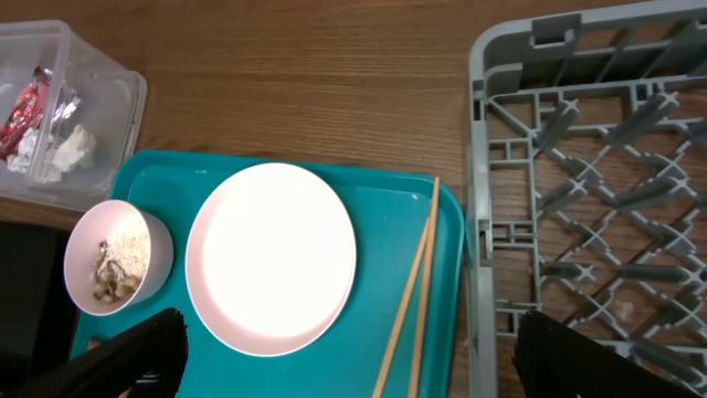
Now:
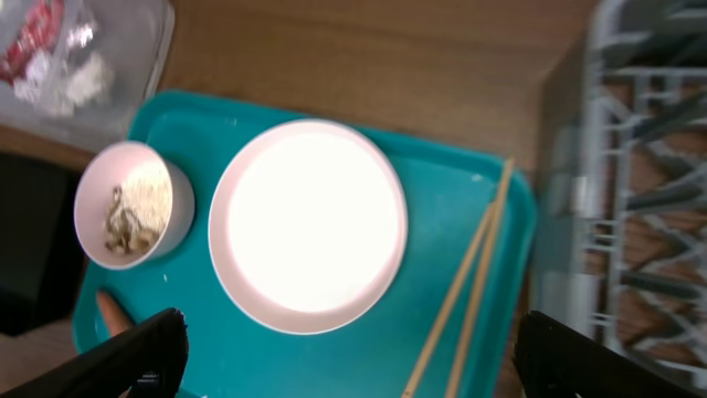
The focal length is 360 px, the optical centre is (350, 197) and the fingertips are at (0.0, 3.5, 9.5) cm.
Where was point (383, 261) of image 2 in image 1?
[340, 280]
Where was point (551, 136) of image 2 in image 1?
[465, 154]
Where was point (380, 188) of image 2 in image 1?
[332, 216]
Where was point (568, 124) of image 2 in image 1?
[468, 144]
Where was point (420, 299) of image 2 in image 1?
[376, 311]
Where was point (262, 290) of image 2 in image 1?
[237, 320]
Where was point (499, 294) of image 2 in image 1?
[443, 298]
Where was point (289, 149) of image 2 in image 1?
[252, 191]
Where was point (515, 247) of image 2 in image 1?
[452, 253]
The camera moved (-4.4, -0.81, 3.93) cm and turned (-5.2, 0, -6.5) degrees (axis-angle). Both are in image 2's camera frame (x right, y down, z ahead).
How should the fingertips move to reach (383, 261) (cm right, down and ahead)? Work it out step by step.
Same point in image 1: (340, 280)
Lens distortion: small
Corrected for the turn = (340, 280) rotated by (5.2, 0, 6.5) degrees = (333, 245)
Disparity in x = 333 - 383 = -50 px
Pixels from centre = 333 - 350 = -17 px
Depth = (focal length * move right - pixels from centre * move ahead) / disparity = (360 * (-4.4) - (-17) * 3.93) / (-50) = (-1584 - (-66.81)) / (-50) = -1517.19 / (-50) = 30.3 cm
Right of the camera = (x - centre x) * depth / focal length = (383 - 350) * 30.3 / 360 = 2.8 cm
Down from the camera = (y - centre y) * depth / focal length = (261 - 197) * 30.3 / 360 = 5.4 cm
From the fingertips = (right, down, depth) - fingertips = (2.8, 5.4, 30.3) - (0.0, 3.5, 9.5) = (2.8, 1.9, 20.8) cm
Between the fingers? no
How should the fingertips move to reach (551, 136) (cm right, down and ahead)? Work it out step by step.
Same point in image 1: (465, 154)
Lens distortion: small
Corrected for the turn = (465, 154) rotated by (5.2, 0, 6.5) degrees = (473, 134)
Disparity in x = 473 - 551 = -78 px
Pixels from centre = 473 - 350 = 123 px
Depth = (focal length * move right - pixels from centre * move ahead) / disparity = (360 * (-4.4) - 123 * 3.93) / (-78) = (-1584 - 483.39) / (-78) = -2067.39 / (-78) = 26.5 cm
Right of the camera ≈ 15.0 cm
Down from the camera ≈ -4.5 cm
From the fingertips = (right, down, depth) - fingertips = (15.0, -4.5, 26.5) - (0.0, 3.5, 9.5) = (15.0, -8.0, 17.0) cm
Between the fingers? no
